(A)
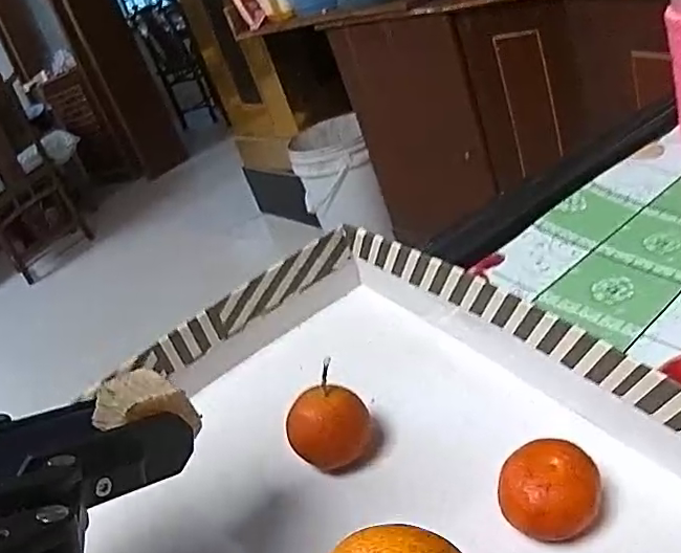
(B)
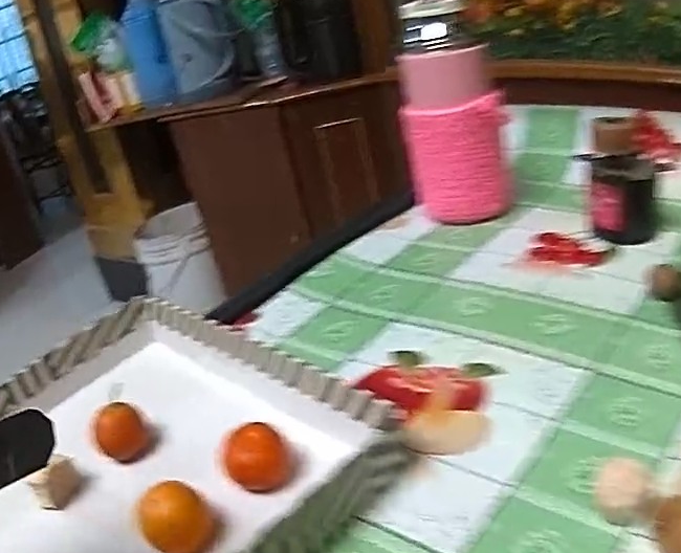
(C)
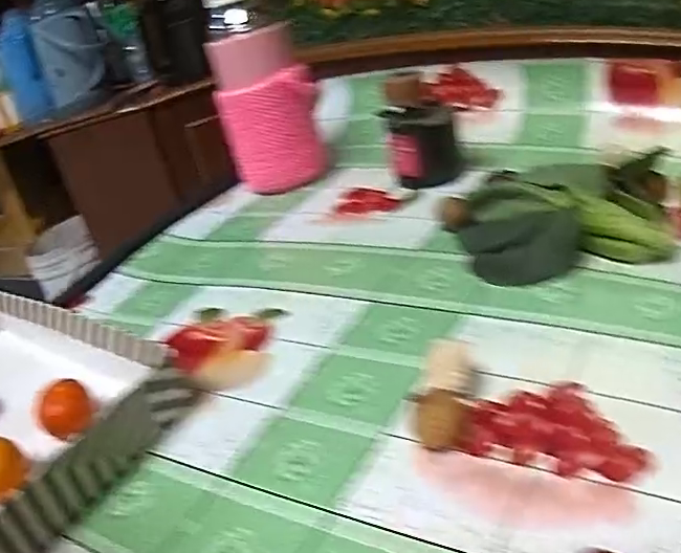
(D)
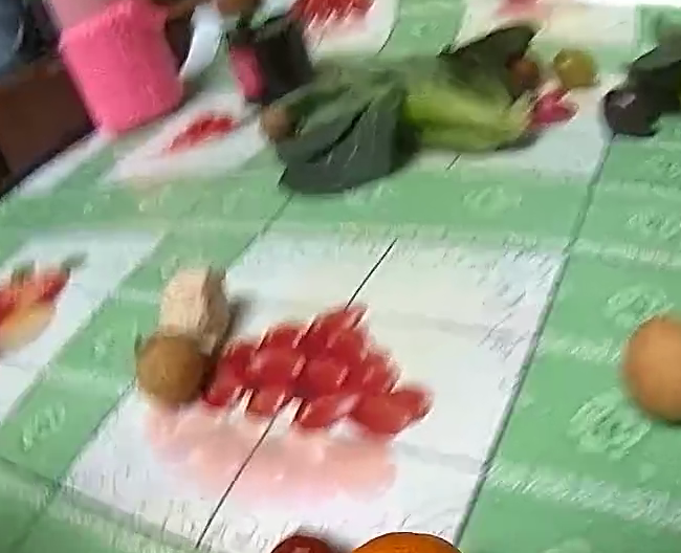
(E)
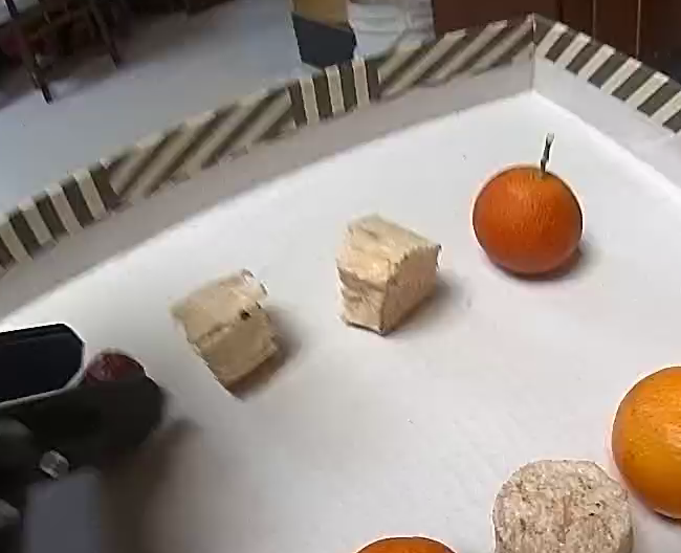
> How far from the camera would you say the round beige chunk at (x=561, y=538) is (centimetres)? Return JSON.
{"value_cm": 11}
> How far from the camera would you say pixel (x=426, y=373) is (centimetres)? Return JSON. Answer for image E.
{"value_cm": 16}
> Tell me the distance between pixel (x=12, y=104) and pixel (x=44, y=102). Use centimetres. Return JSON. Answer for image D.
{"value_cm": 13}
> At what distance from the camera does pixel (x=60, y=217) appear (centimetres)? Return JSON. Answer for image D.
{"value_cm": 40}
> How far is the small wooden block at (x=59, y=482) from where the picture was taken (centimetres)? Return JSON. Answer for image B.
{"value_cm": 30}
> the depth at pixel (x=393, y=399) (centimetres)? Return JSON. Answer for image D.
{"value_cm": 19}
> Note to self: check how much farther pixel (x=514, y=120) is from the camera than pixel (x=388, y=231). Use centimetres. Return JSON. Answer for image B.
{"value_cm": 10}
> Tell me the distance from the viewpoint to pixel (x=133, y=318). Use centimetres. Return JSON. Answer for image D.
{"value_cm": 27}
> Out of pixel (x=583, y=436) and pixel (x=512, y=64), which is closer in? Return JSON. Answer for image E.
{"value": "pixel (x=583, y=436)"}
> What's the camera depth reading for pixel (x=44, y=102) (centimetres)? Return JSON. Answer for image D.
{"value_cm": 146}
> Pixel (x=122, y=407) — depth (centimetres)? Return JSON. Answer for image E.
{"value_cm": 14}
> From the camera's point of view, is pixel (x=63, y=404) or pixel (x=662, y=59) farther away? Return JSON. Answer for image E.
{"value": "pixel (x=662, y=59)"}
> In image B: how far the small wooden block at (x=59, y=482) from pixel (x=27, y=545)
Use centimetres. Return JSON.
{"value_cm": 4}
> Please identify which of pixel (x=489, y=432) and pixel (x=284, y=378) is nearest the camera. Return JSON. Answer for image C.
{"value": "pixel (x=489, y=432)"}
